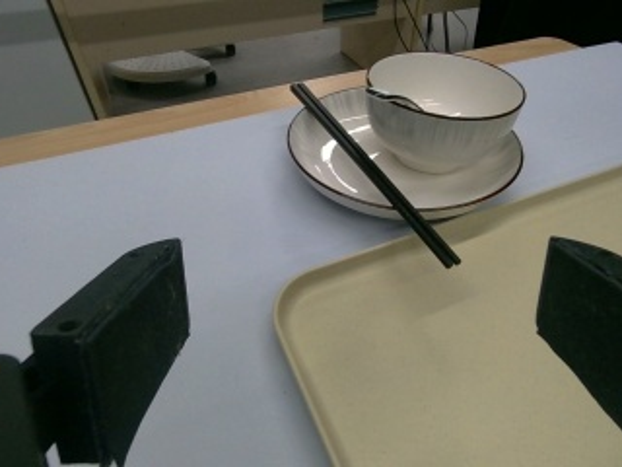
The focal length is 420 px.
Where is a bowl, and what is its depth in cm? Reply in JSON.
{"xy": [465, 92], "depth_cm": 34.2}
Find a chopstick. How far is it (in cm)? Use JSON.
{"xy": [426, 232], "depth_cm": 24.3}
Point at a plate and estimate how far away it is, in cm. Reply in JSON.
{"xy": [446, 195], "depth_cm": 31.2}
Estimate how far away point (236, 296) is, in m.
0.25
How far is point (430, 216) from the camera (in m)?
0.27
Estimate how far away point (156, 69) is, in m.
1.66
